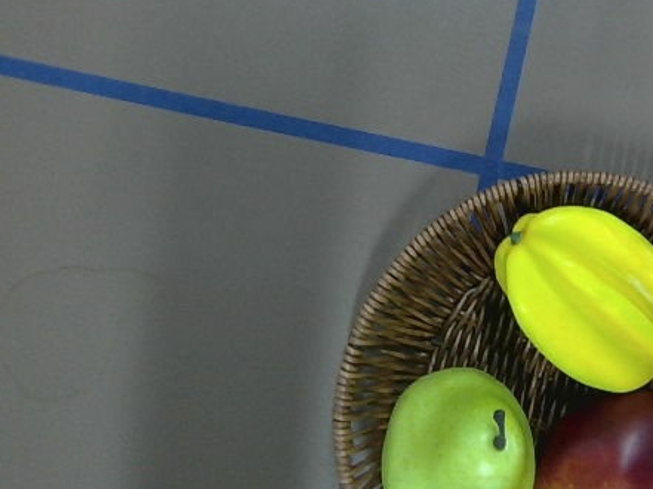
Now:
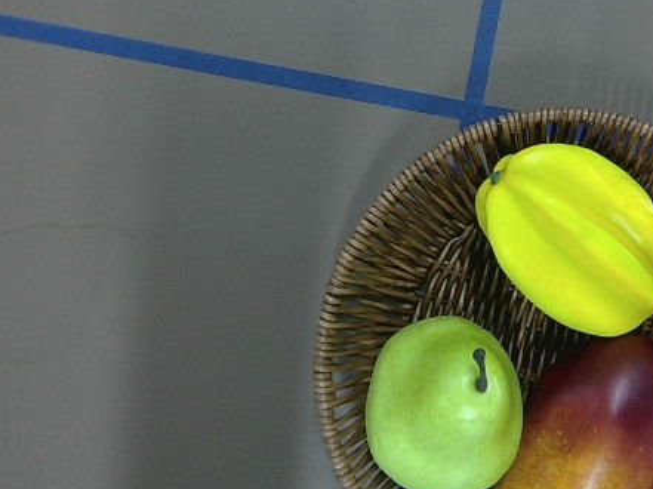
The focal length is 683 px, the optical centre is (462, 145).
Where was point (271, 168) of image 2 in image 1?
[297, 217]
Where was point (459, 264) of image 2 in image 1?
[475, 315]
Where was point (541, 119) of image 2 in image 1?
[560, 181]
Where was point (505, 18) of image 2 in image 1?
[525, 78]
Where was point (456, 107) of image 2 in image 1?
[476, 162]
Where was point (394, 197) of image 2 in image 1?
[416, 252]
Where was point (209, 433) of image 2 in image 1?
[228, 474]
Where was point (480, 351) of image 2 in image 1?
[500, 412]
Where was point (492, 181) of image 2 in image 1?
[512, 241]
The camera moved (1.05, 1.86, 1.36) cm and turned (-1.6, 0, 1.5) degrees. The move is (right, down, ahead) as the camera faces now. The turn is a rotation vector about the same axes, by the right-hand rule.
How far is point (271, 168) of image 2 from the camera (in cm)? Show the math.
In image 1: (297, 217)
Lens distortion: small
Without the rotation = (297, 217) rotated by (1.6, 0, -1.5) degrees = (299, 202)
Parallax in y = 202 - 168 = 34 px
Pixels from centre = 202 - 145 = 57 px
Depth = (focal length · move down - pixels from centre · move ahead) / parallax = (683 · 1.86 - 57 · 1.36) / 34 = (1270.38 - 77.52) / 34 = 1192.86 / 34 = 35.1 cm
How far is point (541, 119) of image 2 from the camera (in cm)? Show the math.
In image 1: (560, 181)
Lens distortion: small
Without the rotation = (560, 181) rotated by (1.6, 0, -1.5) degrees = (561, 159)
Parallax in y = 159 - 119 = 40 px
Pixels from centre = 159 - 145 = 14 px
Depth = (focal length · move down - pixels from centre · move ahead) / parallax = (683 · 1.86 - 14 · 1.36) / 40 = (1270.38 - 19.04) / 40 = 1251.34 / 40 = 31.3 cm
